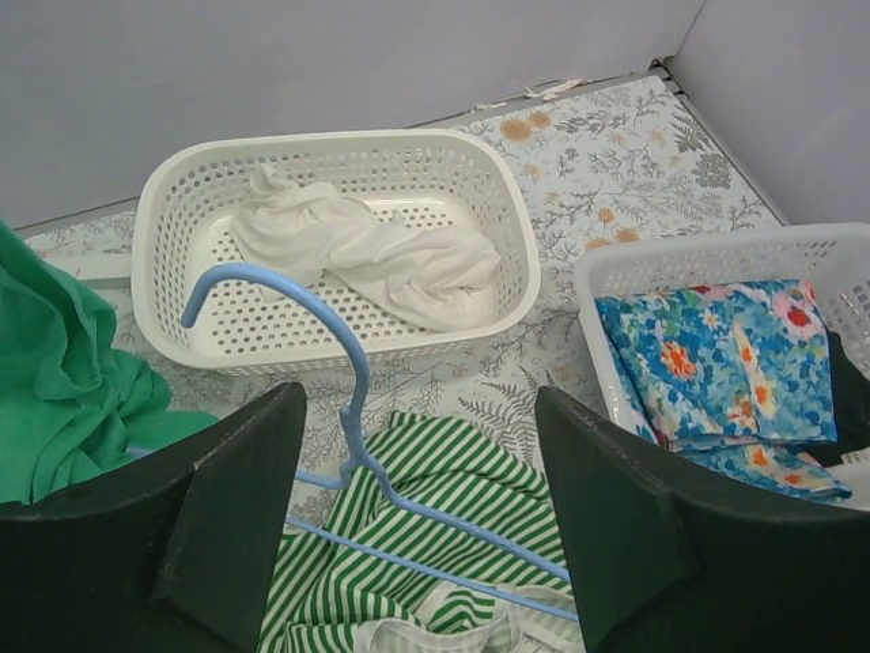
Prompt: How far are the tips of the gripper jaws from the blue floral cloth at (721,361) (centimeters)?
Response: 44.0 cm

